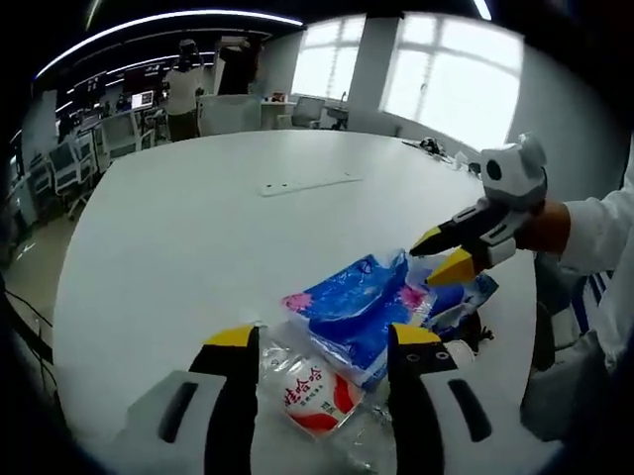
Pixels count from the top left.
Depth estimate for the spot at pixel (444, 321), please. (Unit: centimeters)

19.8

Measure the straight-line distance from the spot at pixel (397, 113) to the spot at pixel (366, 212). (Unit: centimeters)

267.9

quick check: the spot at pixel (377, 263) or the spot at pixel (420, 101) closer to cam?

spot at pixel (377, 263)

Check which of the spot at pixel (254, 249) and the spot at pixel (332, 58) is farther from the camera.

spot at pixel (332, 58)

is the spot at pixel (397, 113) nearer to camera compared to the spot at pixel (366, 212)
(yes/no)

No.

